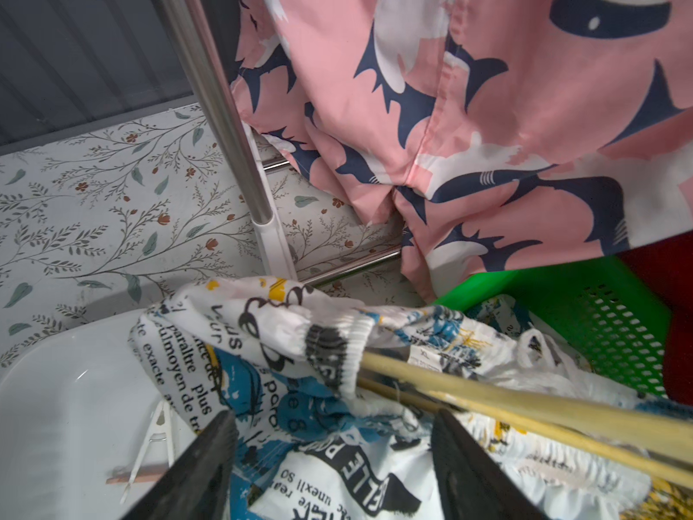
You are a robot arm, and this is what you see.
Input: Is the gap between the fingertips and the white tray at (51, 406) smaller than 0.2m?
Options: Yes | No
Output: No
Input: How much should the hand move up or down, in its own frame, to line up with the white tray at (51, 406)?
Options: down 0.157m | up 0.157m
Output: down 0.157m
